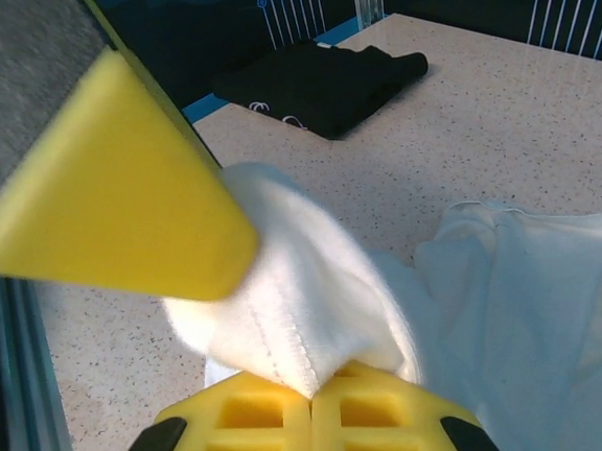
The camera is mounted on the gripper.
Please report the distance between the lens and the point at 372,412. 7.2 centimeters
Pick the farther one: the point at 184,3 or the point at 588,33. The point at 184,3
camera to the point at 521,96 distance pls 48.8 centimeters
